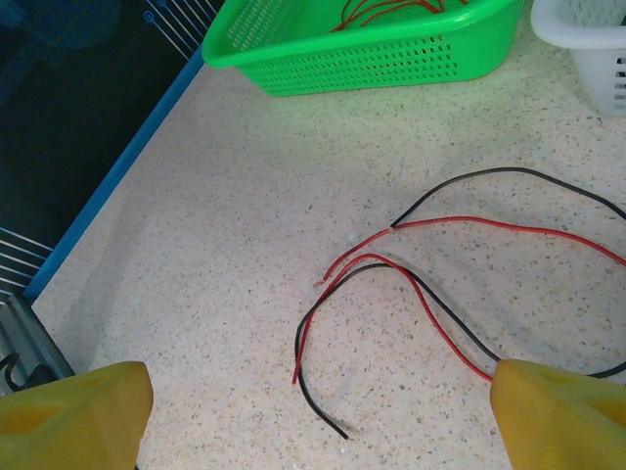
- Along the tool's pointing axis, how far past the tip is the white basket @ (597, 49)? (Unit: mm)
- 164 millimetres from the fingertips.
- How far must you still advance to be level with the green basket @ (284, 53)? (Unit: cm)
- About 35 centimetres along the axis.
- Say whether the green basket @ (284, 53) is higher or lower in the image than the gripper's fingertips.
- In the image, the green basket @ (284, 53) appears higher than the gripper's fingertips.
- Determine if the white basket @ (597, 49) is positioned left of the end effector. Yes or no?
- No
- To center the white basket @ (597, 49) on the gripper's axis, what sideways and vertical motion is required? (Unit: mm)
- It's 152 millimetres to the right and 73 millimetres up.
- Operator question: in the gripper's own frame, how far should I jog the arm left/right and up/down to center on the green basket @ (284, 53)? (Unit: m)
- In the gripper frame, pointing the fingers straight at the green basket @ (284, 53) calls for a shift of 0.03 metres to the left and 0.07 metres up.
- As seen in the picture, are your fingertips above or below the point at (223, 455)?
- The fingertips appear above the point at (223, 455) in the picture.
